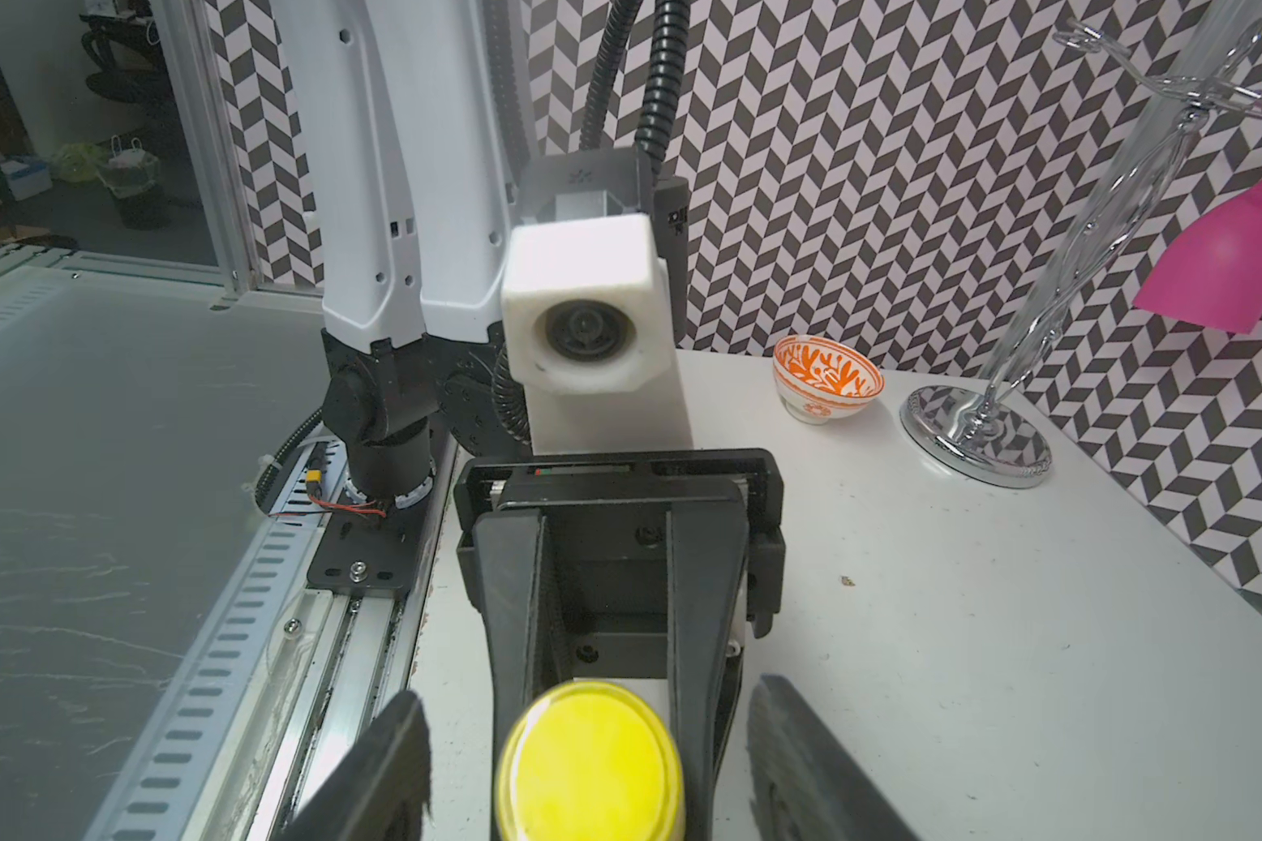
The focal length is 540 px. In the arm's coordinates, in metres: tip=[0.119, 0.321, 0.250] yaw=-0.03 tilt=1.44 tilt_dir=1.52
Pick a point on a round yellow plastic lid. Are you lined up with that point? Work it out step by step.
Round yellow plastic lid: at (588, 797)
Where the gripper would land if it went straight down: (558, 728)
Gap right in the picture: about 0.005 m
Gap up in the picture: about -0.009 m
Picture right, in the arm's axes = (cos(yaw), sin(yaw)) = (cos(-0.03), sin(-0.03)) = (1.000, -0.030)
Picture up, in the arm's axes = (-sin(yaw), cos(yaw)) = (0.030, 1.000)
Move = gap right * picture right + gap up * picture up = 0.005 * (1.000, -0.030) + (-0.009) * (0.030, 1.000) = (0.005, -0.009) m
Goal = tip + move = (0.119, 0.321) + (0.005, -0.009) = (0.124, 0.312) m
Distance to move = sqrt(0.005^2 + (-0.009)^2) = 0.010 m
Lined up (within 0.02 m)? 0.010 < 0.02, so yes
